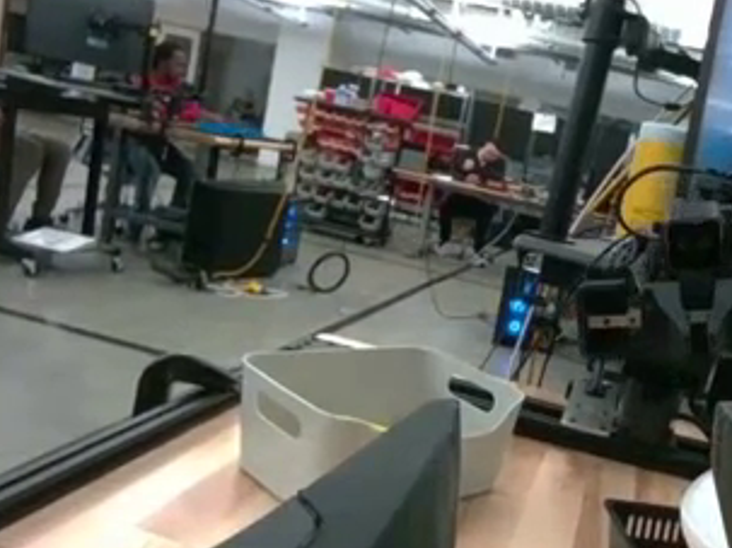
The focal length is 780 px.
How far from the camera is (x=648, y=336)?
0.55 meters

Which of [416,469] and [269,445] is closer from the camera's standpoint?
[416,469]

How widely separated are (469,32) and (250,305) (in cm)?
218.0

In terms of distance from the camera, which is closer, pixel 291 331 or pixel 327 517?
pixel 327 517

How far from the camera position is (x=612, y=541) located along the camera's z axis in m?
0.42

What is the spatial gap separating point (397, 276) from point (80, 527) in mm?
3412

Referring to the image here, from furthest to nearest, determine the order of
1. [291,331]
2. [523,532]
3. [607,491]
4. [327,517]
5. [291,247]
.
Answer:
[291,247] > [291,331] > [607,491] > [523,532] > [327,517]

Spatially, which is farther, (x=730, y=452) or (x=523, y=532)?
(x=523, y=532)

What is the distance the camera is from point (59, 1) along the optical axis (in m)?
3.55

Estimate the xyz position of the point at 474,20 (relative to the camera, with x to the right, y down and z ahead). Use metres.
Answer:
(0.617, -1.418, 4.370)

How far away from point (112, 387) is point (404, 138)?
2.36 meters

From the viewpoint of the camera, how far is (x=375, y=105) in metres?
4.27

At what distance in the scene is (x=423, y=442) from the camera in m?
0.09

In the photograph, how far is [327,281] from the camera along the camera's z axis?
11.689ft

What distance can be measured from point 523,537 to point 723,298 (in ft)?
0.70

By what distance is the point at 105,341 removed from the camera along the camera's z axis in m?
2.65

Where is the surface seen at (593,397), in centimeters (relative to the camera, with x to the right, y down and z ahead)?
(19.8, 10.7, 65.7)

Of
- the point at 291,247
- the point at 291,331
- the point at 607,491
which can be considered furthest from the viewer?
the point at 291,247

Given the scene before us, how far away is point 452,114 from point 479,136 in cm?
18.9

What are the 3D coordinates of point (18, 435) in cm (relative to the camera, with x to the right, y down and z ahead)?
(-81.5, 39.1, 204.5)

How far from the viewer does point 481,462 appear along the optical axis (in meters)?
0.51

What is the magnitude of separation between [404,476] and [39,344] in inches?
105.13

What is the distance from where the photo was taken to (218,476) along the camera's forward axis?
1.530 ft
